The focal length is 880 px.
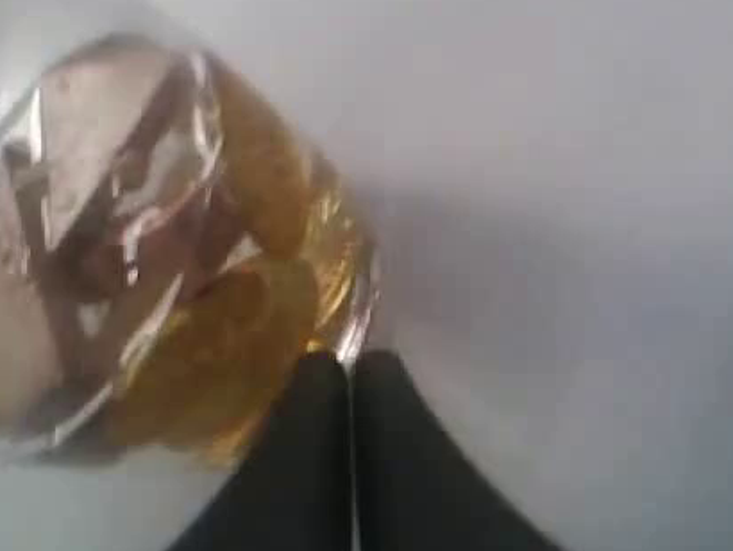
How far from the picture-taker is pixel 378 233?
209 mm

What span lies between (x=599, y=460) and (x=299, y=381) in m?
0.079

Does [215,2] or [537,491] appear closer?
[537,491]

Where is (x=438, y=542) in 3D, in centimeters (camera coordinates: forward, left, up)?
(7.5, -0.6, -2.2)

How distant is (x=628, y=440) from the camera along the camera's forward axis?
0.164 m

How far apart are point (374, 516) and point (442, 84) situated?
144 mm

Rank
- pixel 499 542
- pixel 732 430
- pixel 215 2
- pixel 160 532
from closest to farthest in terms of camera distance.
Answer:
pixel 499 542 < pixel 732 430 < pixel 160 532 < pixel 215 2

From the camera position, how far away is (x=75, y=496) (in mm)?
235

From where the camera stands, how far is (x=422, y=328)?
0.638 feet

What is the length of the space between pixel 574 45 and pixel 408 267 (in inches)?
2.42

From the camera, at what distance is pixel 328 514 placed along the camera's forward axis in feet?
0.278

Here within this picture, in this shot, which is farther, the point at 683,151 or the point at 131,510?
the point at 131,510

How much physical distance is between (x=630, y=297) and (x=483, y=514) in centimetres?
10.0

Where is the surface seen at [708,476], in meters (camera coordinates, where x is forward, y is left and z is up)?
(0.155, -0.057, -0.033)

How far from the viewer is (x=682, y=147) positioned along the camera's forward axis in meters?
0.174

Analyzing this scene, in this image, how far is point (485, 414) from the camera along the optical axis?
0.180 meters

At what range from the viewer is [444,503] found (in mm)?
82

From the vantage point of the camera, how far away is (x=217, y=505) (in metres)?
0.083

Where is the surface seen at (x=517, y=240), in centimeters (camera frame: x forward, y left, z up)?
(18.8, -3.2, 0.7)

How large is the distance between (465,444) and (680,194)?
0.064 m

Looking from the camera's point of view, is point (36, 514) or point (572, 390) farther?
point (36, 514)

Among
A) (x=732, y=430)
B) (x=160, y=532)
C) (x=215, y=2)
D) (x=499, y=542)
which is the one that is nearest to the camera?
(x=499, y=542)

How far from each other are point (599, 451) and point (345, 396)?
0.078m
